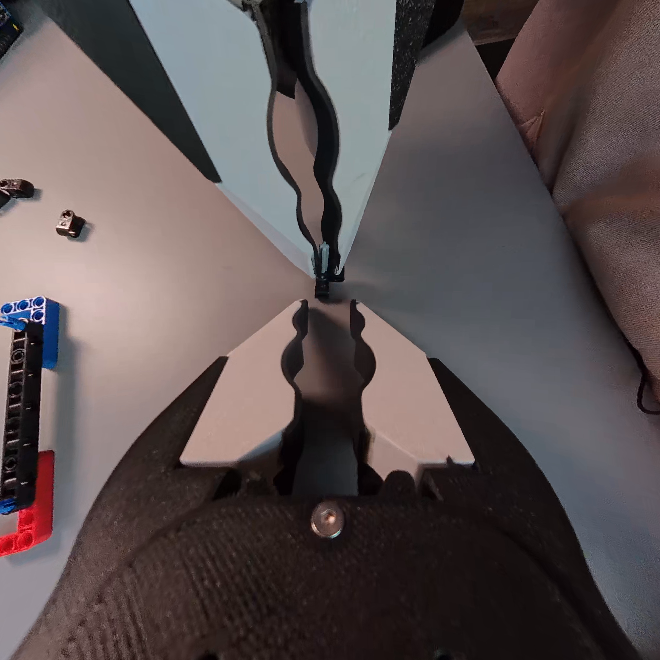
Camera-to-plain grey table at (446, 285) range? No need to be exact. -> 16 centimetres
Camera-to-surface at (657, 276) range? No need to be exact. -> 12 centimetres
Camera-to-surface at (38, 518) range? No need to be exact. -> 12 centimetres
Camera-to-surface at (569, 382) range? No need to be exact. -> 15 centimetres
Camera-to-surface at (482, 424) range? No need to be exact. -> 7 centimetres
